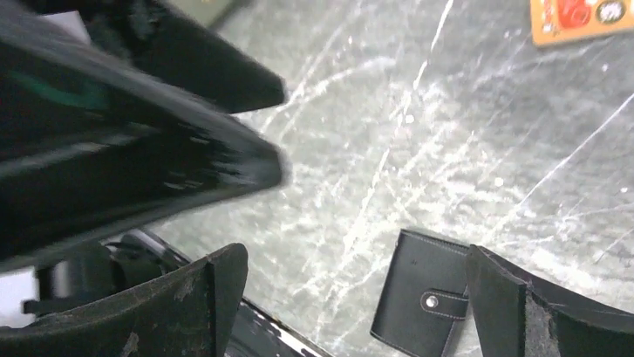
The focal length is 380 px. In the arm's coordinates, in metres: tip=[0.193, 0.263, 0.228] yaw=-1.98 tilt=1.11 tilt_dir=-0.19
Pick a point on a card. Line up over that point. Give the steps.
Card: at (567, 19)
Spot straight below the gripper: (462, 269)
Gap right in the picture: about 0.106 m
Gap up in the picture: about 0.218 m
Picture right, in the arm's axes = (cos(yaw), sin(yaw)) = (cos(-1.98), sin(-1.98)) = (-0.398, -0.917)
Picture up, in the arm's axes = (-sin(yaw), cos(yaw)) = (0.917, -0.398)
Move = gap right * picture right + gap up * picture up = 0.106 * (-0.398, -0.917) + 0.218 * (0.917, -0.398) = (0.158, -0.184) m
New position = tip + move = (0.193, 0.263) + (0.158, -0.184) = (0.351, 0.079) m
Length of the move = sqrt(0.158^2 + (-0.184)^2) = 0.243 m
Already lined up (within 0.02 m)? 0.243 >= 0.02, so no
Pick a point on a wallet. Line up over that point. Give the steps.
Wallet: at (423, 303)
Spot straight below the gripper: (462, 269)
Gap right in the picture: about -0.031 m
Gap up in the picture: about -0.030 m
Picture right, in the arm's axes = (cos(yaw), sin(yaw)) = (cos(-1.98), sin(-1.98)) = (-0.398, -0.917)
Picture up, in the arm's axes = (-sin(yaw), cos(yaw)) = (0.917, -0.398)
Move = gap right * picture right + gap up * picture up = -0.031 * (-0.398, -0.917) + (-0.030) * (0.917, -0.398) = (-0.015, 0.040) m
New position = tip + move = (0.193, 0.263) + (-0.015, 0.040) = (0.178, 0.303) m
Length of the move = sqrt((-0.015)^2 + 0.040^2) = 0.043 m
Already lined up (within 0.02 m)? 0.043 >= 0.02, so no
